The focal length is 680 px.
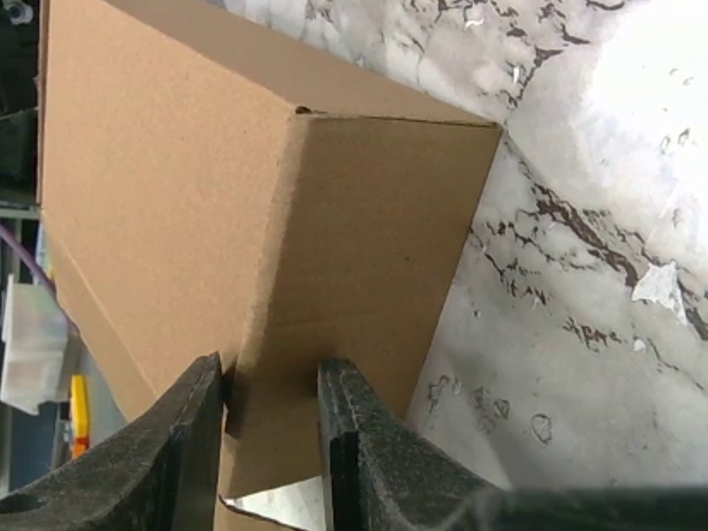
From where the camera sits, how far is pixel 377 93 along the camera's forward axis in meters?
0.148

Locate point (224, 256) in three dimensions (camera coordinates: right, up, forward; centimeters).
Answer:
(-2.8, 0.2, 14.2)

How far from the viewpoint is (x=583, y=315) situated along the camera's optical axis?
126 mm

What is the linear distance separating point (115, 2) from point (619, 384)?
0.171 meters

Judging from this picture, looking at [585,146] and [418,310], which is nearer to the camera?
[585,146]

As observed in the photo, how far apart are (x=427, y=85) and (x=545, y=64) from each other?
0.043 m

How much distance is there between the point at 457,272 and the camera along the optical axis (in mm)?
160

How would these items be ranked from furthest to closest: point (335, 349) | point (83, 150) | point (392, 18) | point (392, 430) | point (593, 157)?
1. point (83, 150)
2. point (392, 18)
3. point (335, 349)
4. point (593, 157)
5. point (392, 430)

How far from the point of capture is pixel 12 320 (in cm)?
88.6

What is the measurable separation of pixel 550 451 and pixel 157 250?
10.6 centimetres

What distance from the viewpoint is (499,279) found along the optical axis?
0.147 m

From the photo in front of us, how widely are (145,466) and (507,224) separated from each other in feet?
0.300

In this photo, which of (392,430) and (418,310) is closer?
(392,430)

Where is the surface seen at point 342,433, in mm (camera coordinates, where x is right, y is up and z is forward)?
(-2, -25, 100)

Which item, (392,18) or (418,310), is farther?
(392,18)

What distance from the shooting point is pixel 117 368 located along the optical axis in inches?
8.50

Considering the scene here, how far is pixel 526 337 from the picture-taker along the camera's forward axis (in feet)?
0.454

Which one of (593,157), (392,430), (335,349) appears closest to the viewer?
(392,430)

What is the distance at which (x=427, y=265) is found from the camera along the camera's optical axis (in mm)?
152

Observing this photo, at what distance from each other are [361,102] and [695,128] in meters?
0.059

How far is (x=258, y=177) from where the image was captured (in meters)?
0.128

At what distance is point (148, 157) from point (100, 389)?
62.3 centimetres

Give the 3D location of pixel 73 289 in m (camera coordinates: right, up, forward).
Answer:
(-0.107, -0.009, 0.250)
